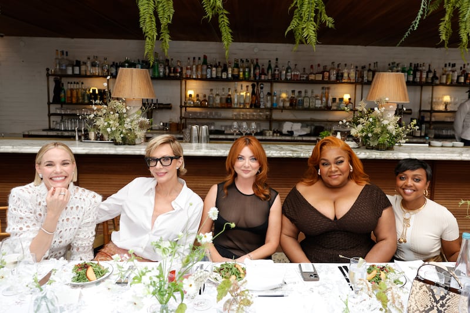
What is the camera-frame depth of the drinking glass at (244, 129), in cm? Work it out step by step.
Edge pixels: (243, 121), (243, 135)
Real size parallel to the image plane: about 15.5 cm
Apparent size = 135 - 121 = 14 px
Focal length: about 380 px
Depth = focal length * real size / apparent size = 380 * 15.5 / 14 = 420.7 cm
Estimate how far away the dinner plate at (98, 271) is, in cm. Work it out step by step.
Edge pixels: (71, 274), (113, 271)
Real size parallel to the image plane: about 18.0 cm
Apparent size = sqrt((113 - 71)^2 + (274 - 271)^2) = 42 px
Depth = focal length * real size / apparent size = 380 * 18.0 / 42 = 162.9 cm
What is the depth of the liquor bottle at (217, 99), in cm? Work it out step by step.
Edge pixels: (217, 89), (217, 106)
Real size parallel to the image plane: about 30.3 cm
Apparent size = 106 - 89 = 17 px
Depth = focal length * real size / apparent size = 380 * 30.3 / 17 = 677.3 cm
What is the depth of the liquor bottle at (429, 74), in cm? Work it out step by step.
Edge pixels: (430, 64), (428, 83)
Real size parallel to the image plane: about 32.7 cm
Apparent size = sqrt((430 - 428)^2 + (83 - 64)^2) = 19 px
Depth = focal length * real size / apparent size = 380 * 32.7 / 19 = 654.0 cm
